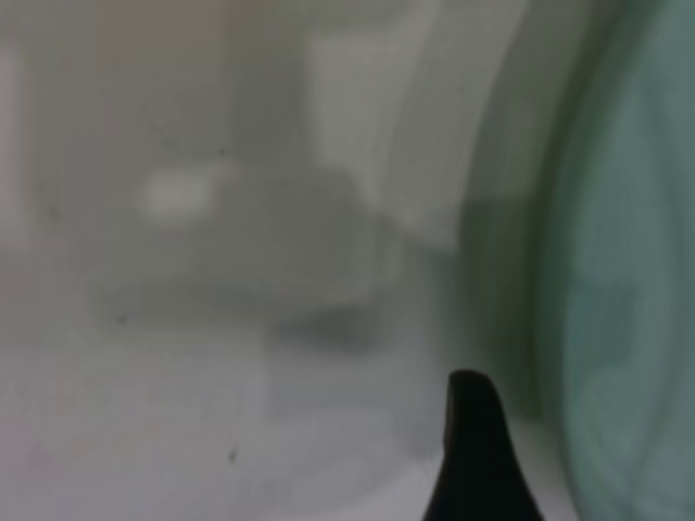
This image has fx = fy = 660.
**Question:** Say the depth of the surface at 250,313. (Unit: inches) Return JSON.
**Answer:** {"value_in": 5.3}

**Question:** what is distance of the surface at 481,325 to the camera
(Unit: inches) Return JSON.
**Answer:** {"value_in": 6.1}

**Question:** Given 9 inches, is the surface at 277,113 nearer the camera than that? Return JSON.
**Answer:** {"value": true}

